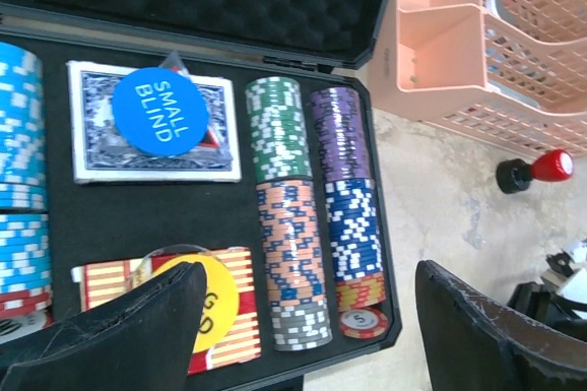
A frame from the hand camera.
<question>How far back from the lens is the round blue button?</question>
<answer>The depth is 231 mm.</answer>
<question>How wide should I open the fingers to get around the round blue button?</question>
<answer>Around 48 mm across.</answer>
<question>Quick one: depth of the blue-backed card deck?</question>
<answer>228 mm, roughly.</answer>
